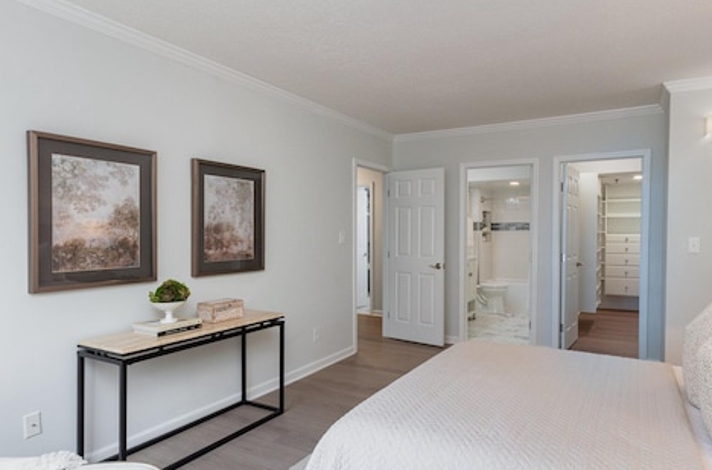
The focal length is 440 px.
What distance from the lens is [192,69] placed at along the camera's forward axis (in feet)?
10.1

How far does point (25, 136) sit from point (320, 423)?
2379 millimetres

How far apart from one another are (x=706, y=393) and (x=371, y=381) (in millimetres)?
2801

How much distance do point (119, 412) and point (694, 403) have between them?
111 inches

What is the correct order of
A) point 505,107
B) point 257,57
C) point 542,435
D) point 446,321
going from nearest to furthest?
point 542,435 < point 257,57 < point 505,107 < point 446,321

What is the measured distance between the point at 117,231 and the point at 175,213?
0.41 m

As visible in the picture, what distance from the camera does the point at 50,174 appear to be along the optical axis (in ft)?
7.88

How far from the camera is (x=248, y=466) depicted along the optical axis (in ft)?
8.41

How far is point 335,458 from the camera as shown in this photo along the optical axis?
1576 mm

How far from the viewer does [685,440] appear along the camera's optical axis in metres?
1.37

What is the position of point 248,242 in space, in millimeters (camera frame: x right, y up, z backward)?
(-807, -57, -3482)

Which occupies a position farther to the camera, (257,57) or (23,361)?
(257,57)

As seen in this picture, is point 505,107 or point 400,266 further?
point 400,266

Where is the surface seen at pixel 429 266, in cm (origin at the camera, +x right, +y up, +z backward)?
(88, -37, -506)

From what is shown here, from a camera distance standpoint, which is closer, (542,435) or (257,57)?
(542,435)

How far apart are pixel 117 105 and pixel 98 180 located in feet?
1.54

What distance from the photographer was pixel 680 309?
318 cm

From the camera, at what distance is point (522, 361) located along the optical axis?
231cm

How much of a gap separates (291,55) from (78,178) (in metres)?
1.46

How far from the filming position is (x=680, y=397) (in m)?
1.76

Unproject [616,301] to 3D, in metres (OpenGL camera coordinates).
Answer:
(4.57, -1.17, -7.26)

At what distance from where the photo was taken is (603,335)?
5394mm

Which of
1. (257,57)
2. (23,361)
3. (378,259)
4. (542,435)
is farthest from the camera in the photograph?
(378,259)
